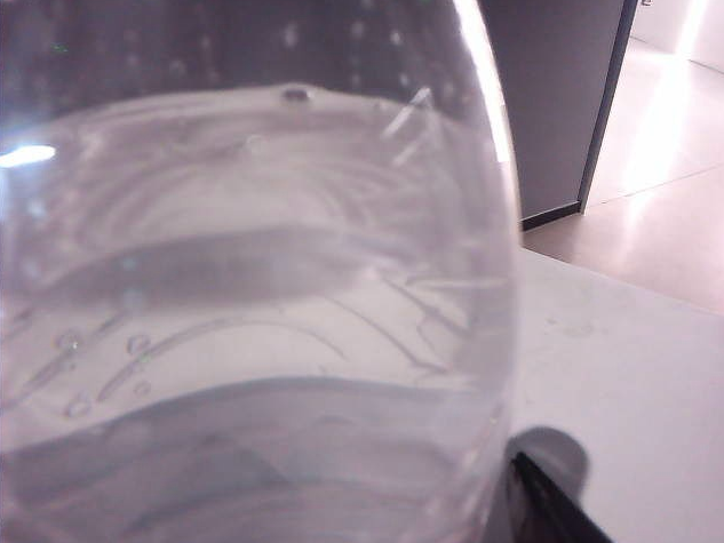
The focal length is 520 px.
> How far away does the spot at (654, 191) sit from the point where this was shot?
244.6 centimeters
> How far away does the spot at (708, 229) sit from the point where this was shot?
213.9 centimeters
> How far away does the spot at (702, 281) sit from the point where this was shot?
182.4 centimeters
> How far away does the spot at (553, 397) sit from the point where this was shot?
26.5 centimeters
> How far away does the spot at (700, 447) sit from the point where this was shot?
23.9 centimeters
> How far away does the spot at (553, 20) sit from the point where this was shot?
159.7 centimeters
